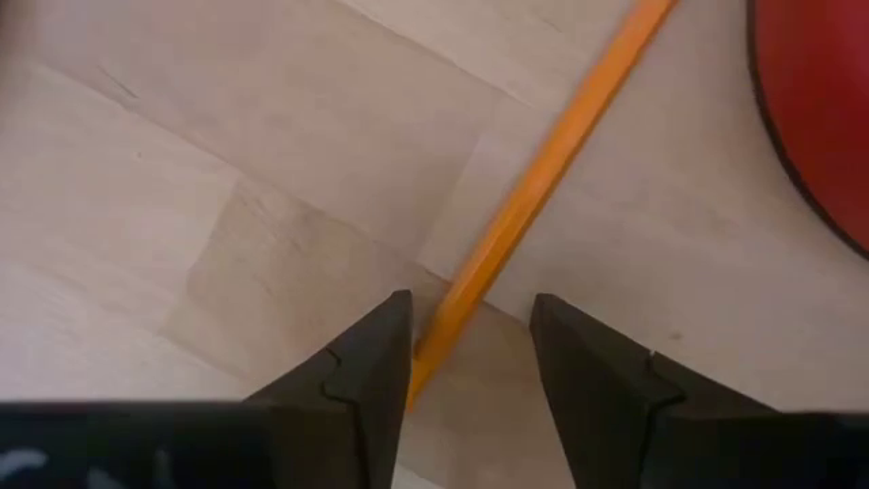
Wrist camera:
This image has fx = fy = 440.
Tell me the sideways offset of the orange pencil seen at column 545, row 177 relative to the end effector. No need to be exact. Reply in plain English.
Centering the tool tip on the orange pencil seen at column 545, row 177 calls for a sideways translation of 15 millimetres to the right.
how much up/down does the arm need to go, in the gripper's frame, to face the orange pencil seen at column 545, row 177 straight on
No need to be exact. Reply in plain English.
Measured in the wrist cam image, the orange pencil seen at column 545, row 177's vertical distance from the end effector's aim line is 34 millimetres up.
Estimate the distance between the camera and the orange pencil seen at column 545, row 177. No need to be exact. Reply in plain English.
From the viewpoint of this photo, the orange pencil seen at column 545, row 177 is 101 millimetres away.
